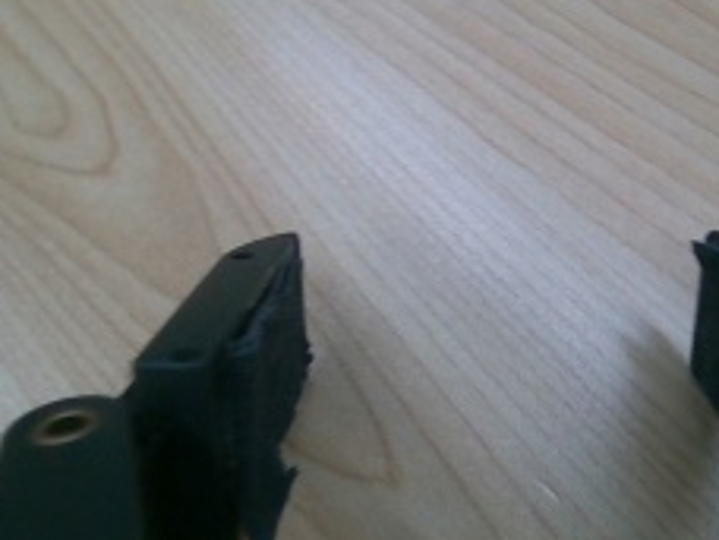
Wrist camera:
distance from camera to the point at <704, 203>: 11.7 cm.
depth to the point at <638, 408>: 10.1 cm.
the point at <518, 64> or the point at <389, 292> in front: The point at <389, 292>.
the point at <99, 377> camera distance: 11.0 cm.
measured depth of the point at <484, 456>: 10.0 cm.
